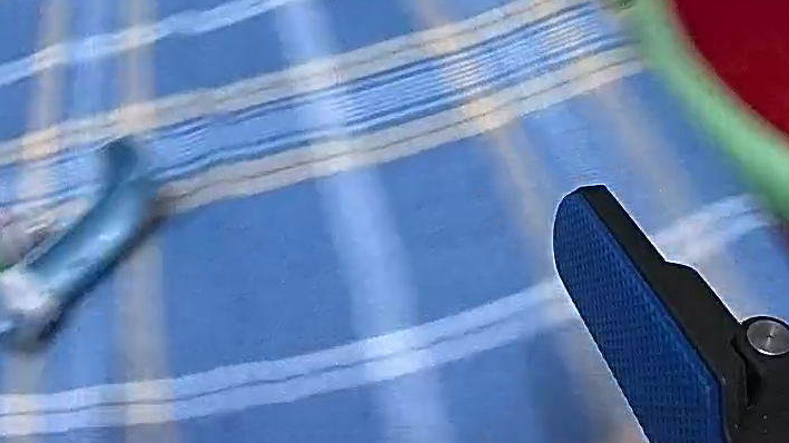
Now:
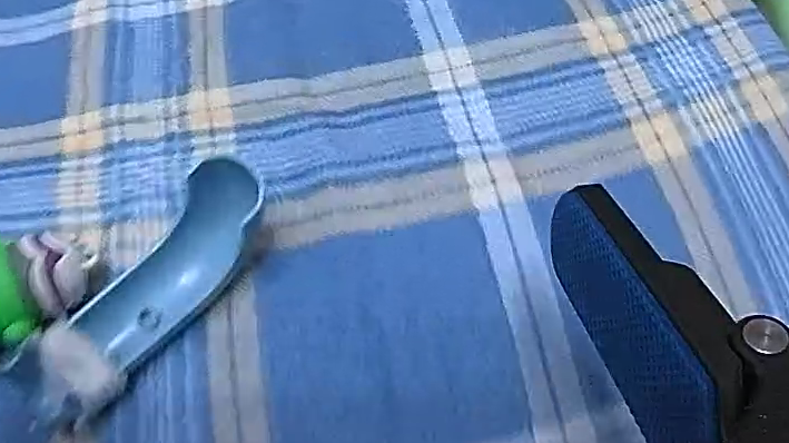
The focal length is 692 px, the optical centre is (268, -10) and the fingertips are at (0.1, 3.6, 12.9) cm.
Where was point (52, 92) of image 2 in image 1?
[19, 118]
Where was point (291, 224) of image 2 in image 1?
[188, 193]
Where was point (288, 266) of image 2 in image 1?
[186, 223]
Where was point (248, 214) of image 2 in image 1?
[156, 189]
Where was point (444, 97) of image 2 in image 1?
[311, 95]
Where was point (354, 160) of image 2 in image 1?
[238, 145]
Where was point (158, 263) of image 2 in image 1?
[87, 226]
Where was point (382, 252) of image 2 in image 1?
[255, 209]
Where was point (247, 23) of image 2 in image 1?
[164, 55]
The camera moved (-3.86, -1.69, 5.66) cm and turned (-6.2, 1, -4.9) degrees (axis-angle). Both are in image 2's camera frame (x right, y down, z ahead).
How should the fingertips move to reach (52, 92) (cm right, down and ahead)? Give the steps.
Match in image 1: (19, 118)
Lens distortion: large, but it has little effect on this depth
Corrected for the turn = (19, 118) rotated by (6.2, -1, 4.9) degrees = (2, 20)
Shift in y = 20 - 92 = -72 px
Pixels from centre = 20 - (-10) = 30 px
Depth = (focal length · move down - pixels from centre · move ahead) / shift = (692 · (-1.69) - 30 · 5.66) / (-72) = (-1169.48 - 169.8) / (-72) = -1339.28 / (-72) = 18.6 cm
Right of the camera ≈ -6.1 cm
Down from the camera ≈ 2.9 cm
From the fingertips = (right, down, depth) - fingertips = (-6.1, 2.9, 18.6) - (0.1, 3.6, 12.9) = (-6.2, -0.7, 5.7) cm
Would closing now pinch that exact spot? no
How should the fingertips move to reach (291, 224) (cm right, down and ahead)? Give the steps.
Match in image 1: (188, 193)
Lens distortion: small
Corrected for the turn = (188, 193) rotated by (6.2, -1, 4.9) degrees = (164, 107)
Shift in x = 164 - 291 = -127 px
Pixels from centre = 164 - 268 = -104 px
Depth = (focal length · move right - pixels from centre · move ahead) / shift = (692 · (-3.86) - (-104) · 5.66) / (-127) = (-2671.12 - (-588.64)) / (-127) = -2082.48 / (-127) = 16.4 cm
Right of the camera ≈ 0.6 cm
Down from the camera ≈ 5.8 cm
From the fingertips = (right, down, depth) - fingertips = (0.6, 5.8, 16.4) - (0.1, 3.6, 12.9) = (0.5, 2.2, 3.5) cm
Would closing now pinch that exact spot? no
